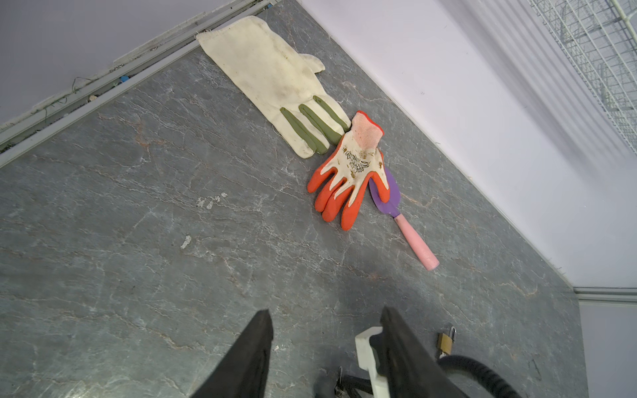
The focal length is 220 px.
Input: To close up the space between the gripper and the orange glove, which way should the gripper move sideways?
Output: Right.
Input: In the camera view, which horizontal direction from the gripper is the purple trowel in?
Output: Right.
